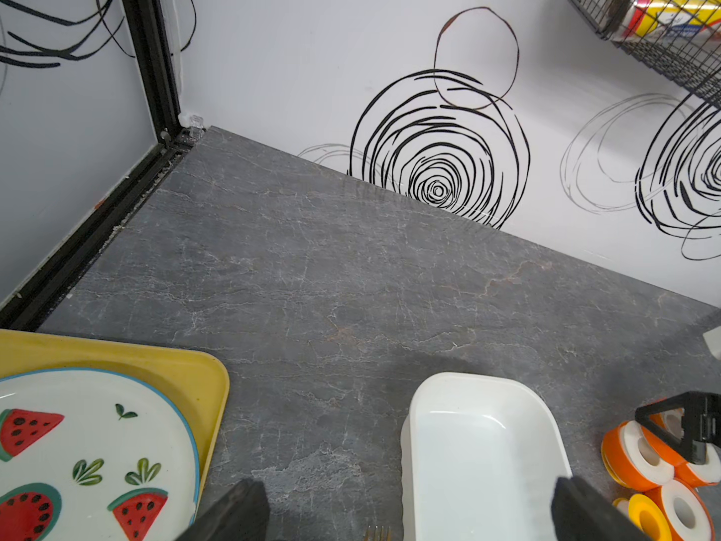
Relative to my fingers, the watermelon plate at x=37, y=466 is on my left.
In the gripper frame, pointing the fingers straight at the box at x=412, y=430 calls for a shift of 0.4 centimetres to the right and 14.4 centimetres down.
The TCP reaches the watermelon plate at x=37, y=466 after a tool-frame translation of 27.0 centimetres to the left, 12.1 centimetres down and 10.4 centimetres forward.
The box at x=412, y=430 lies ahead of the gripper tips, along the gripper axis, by 15.8 centimetres.
